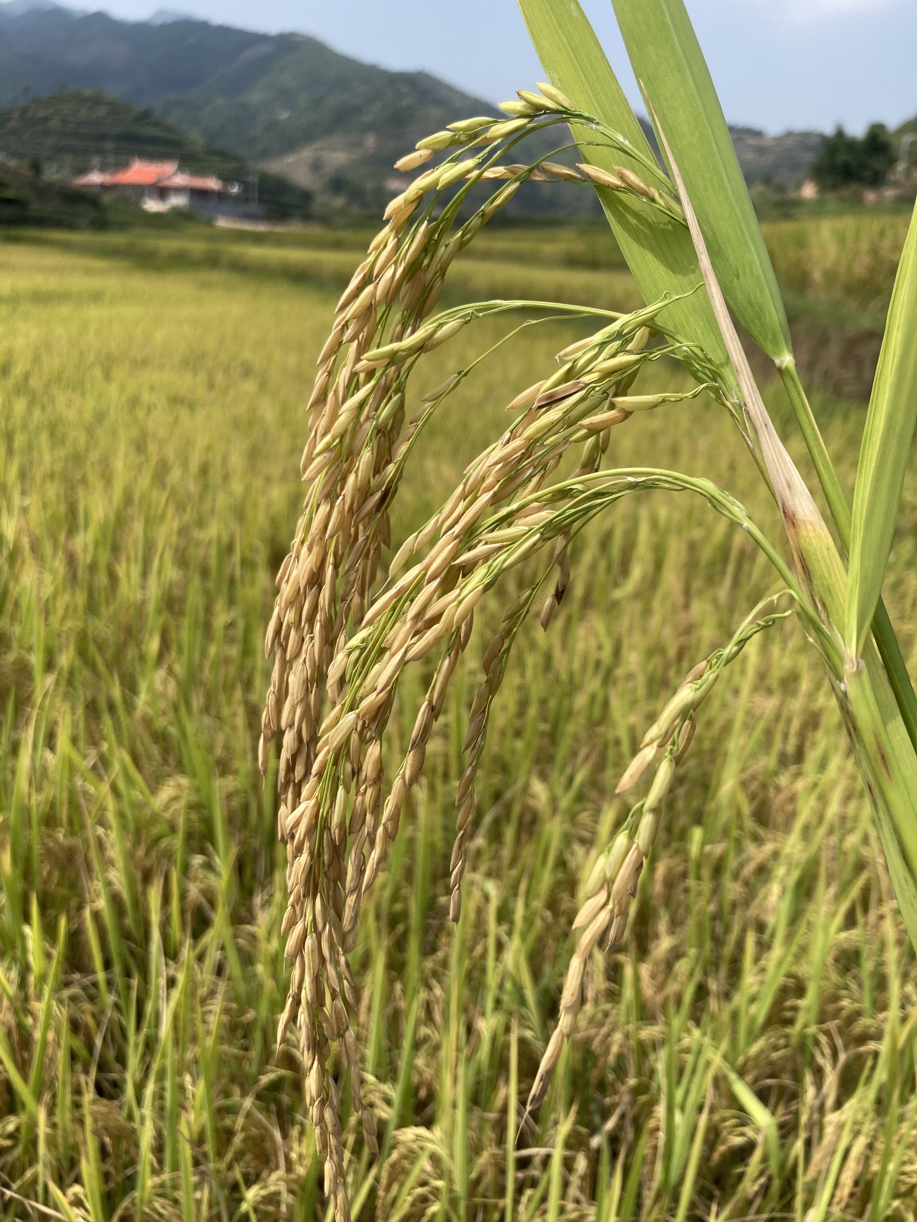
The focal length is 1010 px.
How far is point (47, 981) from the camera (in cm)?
18.6
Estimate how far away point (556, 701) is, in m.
0.197
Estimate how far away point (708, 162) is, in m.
0.178
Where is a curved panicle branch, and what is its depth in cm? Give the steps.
Pixel: (456, 572)
Opposite edges: (336, 1213), (559, 101)
Apparent size = √((559 − 336)² + (1213 − 101)²) = 1134 px
True size ≈ 20.0 cm
Distance from the camera = focal length × true size / apparent size = 1010 × 20.0 / 1134 = 17.8 cm
